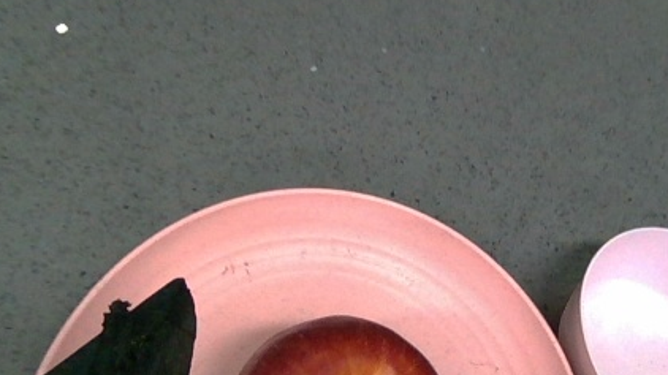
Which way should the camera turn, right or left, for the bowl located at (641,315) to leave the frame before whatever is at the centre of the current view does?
left
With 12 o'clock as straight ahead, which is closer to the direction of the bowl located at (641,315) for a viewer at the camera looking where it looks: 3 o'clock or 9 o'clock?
3 o'clock
